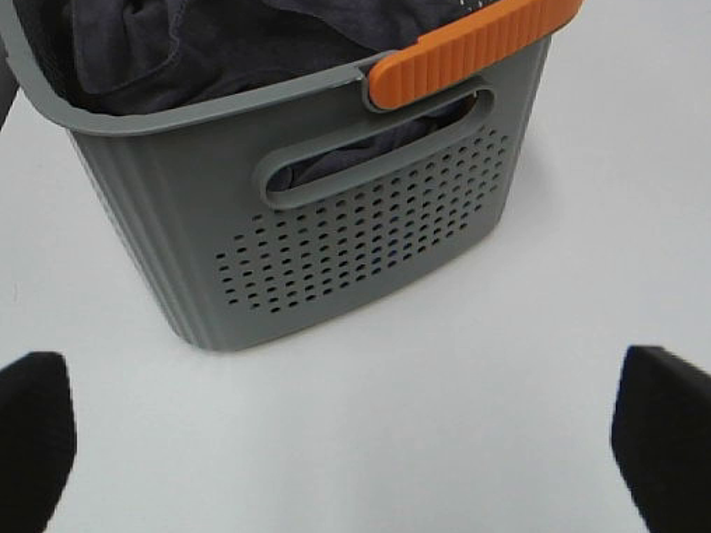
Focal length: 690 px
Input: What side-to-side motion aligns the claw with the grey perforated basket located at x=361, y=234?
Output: right by 1.2 cm
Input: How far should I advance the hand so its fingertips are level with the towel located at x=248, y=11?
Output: roughly 34.6 cm
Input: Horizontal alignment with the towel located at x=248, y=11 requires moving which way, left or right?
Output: left
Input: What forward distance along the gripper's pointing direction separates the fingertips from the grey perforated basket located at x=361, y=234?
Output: roughly 23.1 cm
